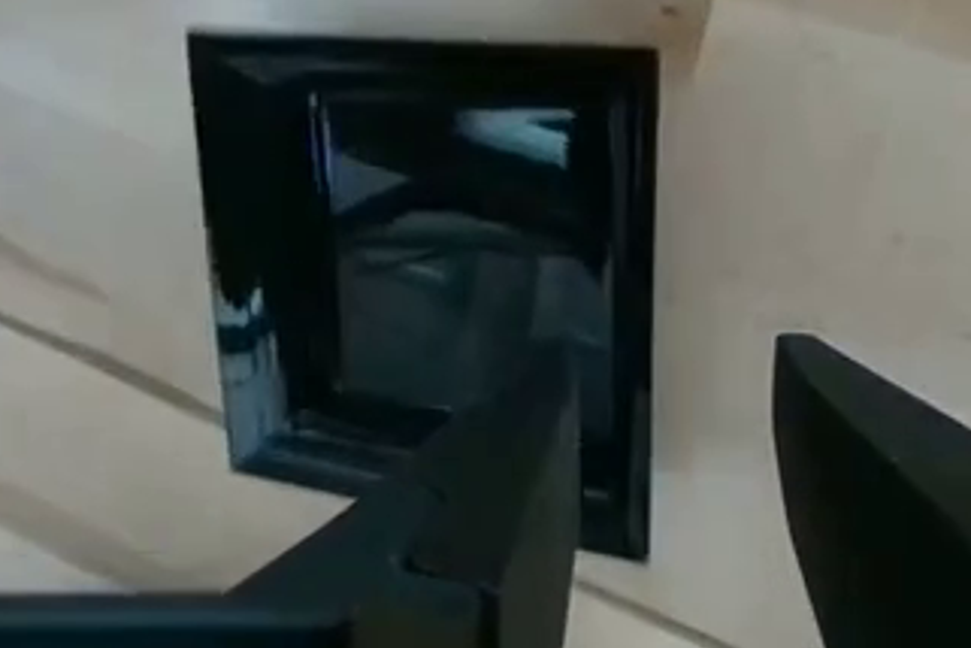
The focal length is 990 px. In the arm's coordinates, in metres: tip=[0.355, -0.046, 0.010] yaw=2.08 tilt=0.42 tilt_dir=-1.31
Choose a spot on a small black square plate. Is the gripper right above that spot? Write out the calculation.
Small black square plate: pixel (421, 168)
Spot straight below the gripper: (744, 328)
Error right in the image ≈ -0.041 m
Error up in the image ≈ 0.019 m
Image right, in the arm's axes = (cos(yaw), sin(yaw)) = (cos(2.08), sin(2.08)) = (-0.487, 0.873)
Image up, in the arm's axes = (-sin(yaw), cos(yaw)) = (-0.873, -0.487)
Move = error right · image right + error up · image up = -0.041 · (-0.487, 0.873) + 0.019 · (-0.873, -0.487) = (0.003, -0.045) m
New position = tip + move = (0.355, -0.046) + (0.003, -0.045) = (0.358, -0.091) m
Length of the move = √(0.003² + (-0.045)²) = 0.045 m
Lined up (within 0.02 m)? 0.045 ≥ 0.02, so no
